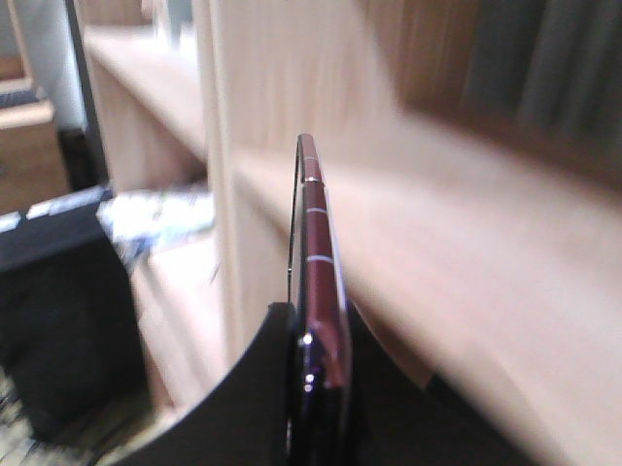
deeper of the surface at (x=387, y=254) and the surface at (x=328, y=177):
The surface at (x=328, y=177).
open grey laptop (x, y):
Can't see any open grey laptop.
